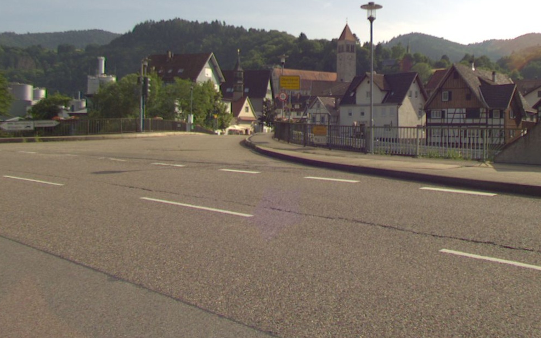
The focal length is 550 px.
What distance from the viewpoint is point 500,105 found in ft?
226

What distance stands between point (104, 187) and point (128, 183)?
732 millimetres

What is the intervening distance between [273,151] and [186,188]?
362 inches

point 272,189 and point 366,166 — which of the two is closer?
point 272,189

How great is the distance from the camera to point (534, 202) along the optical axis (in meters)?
8.52

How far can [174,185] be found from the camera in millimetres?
11862

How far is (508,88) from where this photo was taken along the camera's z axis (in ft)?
230

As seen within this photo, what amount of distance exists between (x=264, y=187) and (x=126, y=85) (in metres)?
72.8

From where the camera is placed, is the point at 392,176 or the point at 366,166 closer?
the point at 392,176

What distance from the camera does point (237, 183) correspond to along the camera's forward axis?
11.9 metres

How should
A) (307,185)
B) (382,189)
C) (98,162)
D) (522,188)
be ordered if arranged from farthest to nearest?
(98,162) > (307,185) > (382,189) > (522,188)

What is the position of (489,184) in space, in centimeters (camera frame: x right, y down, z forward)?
(405, 30, 985)

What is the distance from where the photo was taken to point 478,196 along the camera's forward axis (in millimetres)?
9406

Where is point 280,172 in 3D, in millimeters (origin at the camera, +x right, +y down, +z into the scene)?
(293, 66, 14325)

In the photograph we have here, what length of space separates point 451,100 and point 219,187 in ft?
227

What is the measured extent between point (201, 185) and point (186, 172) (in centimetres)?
296

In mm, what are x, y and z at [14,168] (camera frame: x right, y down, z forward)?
(-7041, -57, 16237)

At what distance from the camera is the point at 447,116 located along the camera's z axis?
74.8 meters

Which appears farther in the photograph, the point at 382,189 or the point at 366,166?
the point at 366,166

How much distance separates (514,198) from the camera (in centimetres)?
890

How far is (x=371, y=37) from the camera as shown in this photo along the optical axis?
1810 centimetres

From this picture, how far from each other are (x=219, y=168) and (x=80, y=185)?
416cm

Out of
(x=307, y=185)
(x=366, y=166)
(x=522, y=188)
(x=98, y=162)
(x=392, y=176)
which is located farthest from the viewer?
(x=98, y=162)
